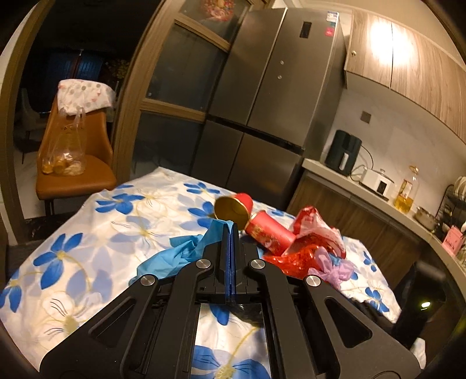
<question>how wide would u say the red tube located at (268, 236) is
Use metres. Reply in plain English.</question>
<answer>Somewhere near 0.051 meters.</answer>
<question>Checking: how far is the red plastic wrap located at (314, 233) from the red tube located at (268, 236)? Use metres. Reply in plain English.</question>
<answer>About 0.096 meters.</answer>
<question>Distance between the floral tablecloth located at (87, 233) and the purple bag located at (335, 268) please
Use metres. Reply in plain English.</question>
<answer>About 0.391 meters, straight-line.</answer>
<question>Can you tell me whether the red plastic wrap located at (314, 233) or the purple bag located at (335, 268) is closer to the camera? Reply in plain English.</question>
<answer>I'd say the purple bag.</answer>
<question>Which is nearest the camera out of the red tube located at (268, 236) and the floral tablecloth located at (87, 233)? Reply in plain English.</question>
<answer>the floral tablecloth</answer>
